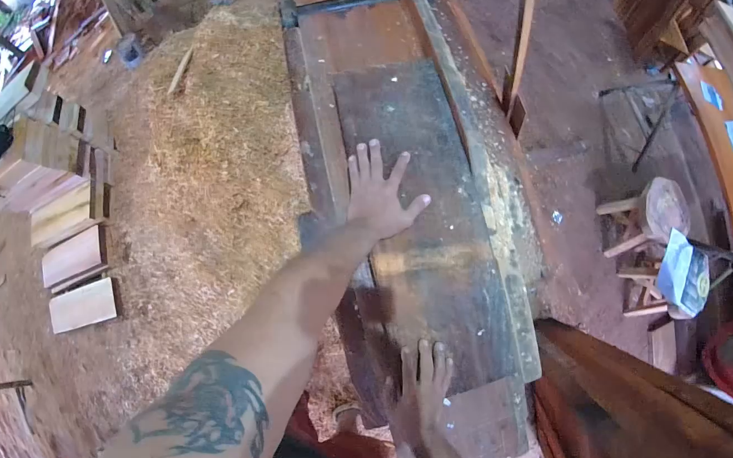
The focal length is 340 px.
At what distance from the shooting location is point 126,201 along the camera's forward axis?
1.521 meters

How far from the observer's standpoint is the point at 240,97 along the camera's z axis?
3.994 ft

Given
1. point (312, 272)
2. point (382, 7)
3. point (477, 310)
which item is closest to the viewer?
point (312, 272)

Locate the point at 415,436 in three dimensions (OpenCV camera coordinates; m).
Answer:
(0.081, 0.350, 0.499)

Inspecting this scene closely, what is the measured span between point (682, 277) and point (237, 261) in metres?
2.265

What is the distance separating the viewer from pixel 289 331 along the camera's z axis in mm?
304

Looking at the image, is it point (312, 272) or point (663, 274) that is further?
point (663, 274)

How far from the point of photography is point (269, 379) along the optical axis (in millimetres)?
249

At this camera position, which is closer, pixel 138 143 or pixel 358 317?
pixel 358 317

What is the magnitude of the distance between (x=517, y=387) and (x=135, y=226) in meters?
1.730

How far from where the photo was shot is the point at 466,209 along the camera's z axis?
0.621 m

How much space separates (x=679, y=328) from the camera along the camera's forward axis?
153.4 cm

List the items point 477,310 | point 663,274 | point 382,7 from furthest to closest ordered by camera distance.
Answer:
point 663,274
point 382,7
point 477,310

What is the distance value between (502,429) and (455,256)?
15.91 inches

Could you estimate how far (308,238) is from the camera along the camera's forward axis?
682mm

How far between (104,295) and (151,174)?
0.656m

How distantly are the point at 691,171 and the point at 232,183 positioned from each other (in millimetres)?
3434

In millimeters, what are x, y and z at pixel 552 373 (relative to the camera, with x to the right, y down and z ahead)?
(633, 494, 968)

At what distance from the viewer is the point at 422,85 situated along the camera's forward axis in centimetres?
67.1

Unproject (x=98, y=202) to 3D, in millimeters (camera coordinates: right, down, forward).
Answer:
(-1378, -138, 1362)

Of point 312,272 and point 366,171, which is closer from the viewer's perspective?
point 312,272

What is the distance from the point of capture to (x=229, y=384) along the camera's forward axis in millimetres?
224

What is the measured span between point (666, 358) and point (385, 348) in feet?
8.083
